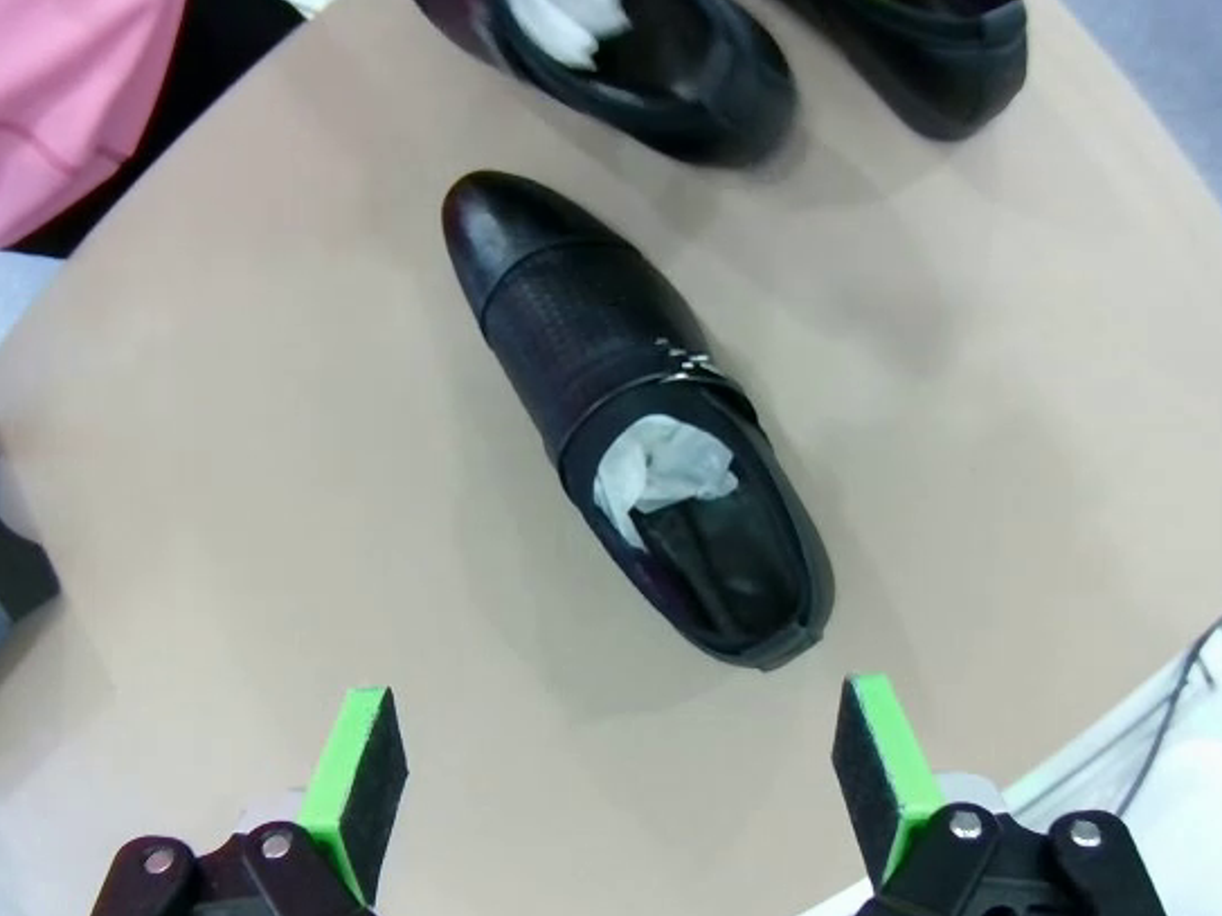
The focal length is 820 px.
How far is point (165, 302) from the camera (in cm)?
45.4
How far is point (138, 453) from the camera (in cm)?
45.8
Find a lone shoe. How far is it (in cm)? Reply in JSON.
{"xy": [642, 453], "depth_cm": 32.2}
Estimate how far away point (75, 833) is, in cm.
47.7
